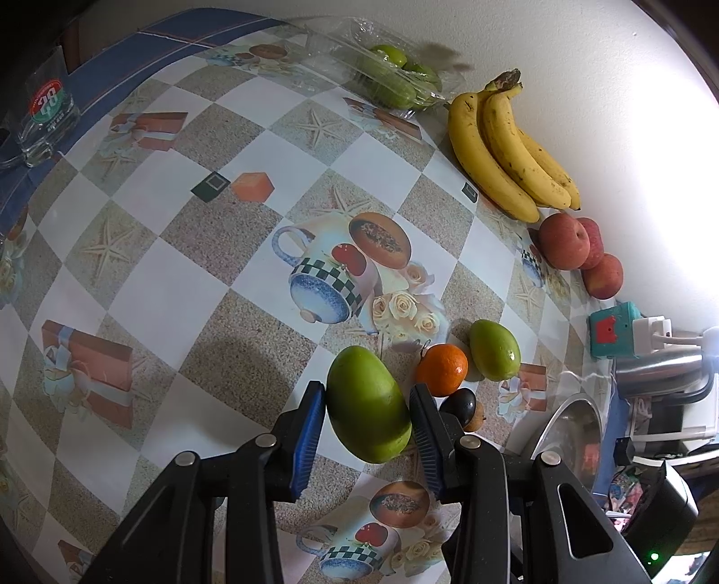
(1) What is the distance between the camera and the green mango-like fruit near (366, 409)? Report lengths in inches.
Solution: Roughly 4.3 inches
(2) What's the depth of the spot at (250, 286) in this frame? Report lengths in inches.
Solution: Roughly 6.5 inches
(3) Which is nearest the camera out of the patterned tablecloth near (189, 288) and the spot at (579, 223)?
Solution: The patterned tablecloth near (189, 288)
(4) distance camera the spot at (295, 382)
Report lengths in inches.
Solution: Roughly 6.5 inches
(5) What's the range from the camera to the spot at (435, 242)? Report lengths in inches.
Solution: Roughly 8.9 inches
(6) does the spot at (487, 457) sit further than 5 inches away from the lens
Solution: No
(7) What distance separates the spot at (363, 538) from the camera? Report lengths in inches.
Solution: Roughly 6.1 inches
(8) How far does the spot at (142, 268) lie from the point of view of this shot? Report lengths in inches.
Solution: Roughly 5.4 inches
